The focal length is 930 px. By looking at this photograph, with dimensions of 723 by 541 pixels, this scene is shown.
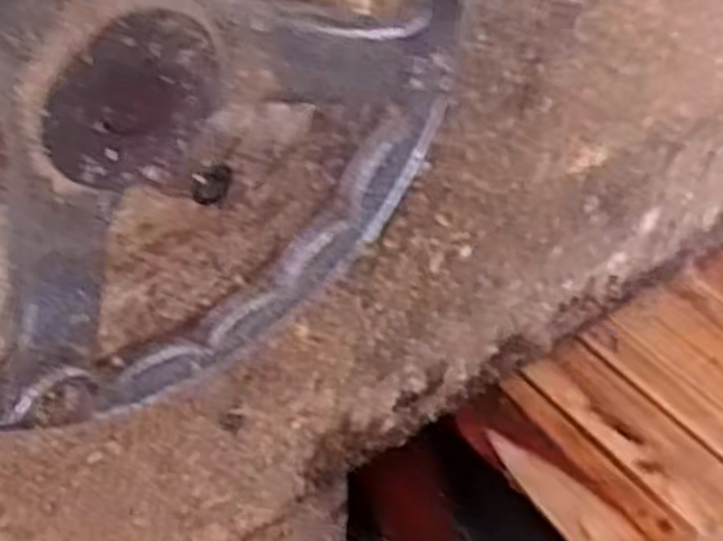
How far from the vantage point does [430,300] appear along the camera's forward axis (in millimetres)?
416

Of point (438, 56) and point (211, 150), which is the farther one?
point (211, 150)

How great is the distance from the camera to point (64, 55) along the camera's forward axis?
0.607 ft

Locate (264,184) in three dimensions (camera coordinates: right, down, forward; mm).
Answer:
(-32, -28, 304)

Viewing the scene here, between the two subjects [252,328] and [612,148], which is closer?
[252,328]

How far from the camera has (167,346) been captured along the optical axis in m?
0.244

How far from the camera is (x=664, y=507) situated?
19.28 inches

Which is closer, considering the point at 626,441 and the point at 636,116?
the point at 636,116

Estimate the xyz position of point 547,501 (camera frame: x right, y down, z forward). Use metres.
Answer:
(0.101, 0.128, 0.540)

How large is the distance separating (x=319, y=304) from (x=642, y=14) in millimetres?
171

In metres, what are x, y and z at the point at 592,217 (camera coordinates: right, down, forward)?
(0.108, -0.025, 0.465)

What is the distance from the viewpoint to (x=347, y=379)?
0.415 meters

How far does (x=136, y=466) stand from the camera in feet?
1.183

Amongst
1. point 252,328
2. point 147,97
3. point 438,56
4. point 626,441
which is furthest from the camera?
point 626,441

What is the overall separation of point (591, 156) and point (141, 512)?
24.7 cm

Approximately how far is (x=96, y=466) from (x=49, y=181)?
16.9cm

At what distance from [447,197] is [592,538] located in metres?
0.238

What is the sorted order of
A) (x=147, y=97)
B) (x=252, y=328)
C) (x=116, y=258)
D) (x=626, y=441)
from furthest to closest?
1. (x=626, y=441)
2. (x=116, y=258)
3. (x=252, y=328)
4. (x=147, y=97)

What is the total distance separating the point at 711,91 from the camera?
1.514ft

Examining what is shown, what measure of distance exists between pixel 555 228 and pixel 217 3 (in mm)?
272

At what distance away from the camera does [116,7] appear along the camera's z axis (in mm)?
185

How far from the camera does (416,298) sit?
1.341 ft
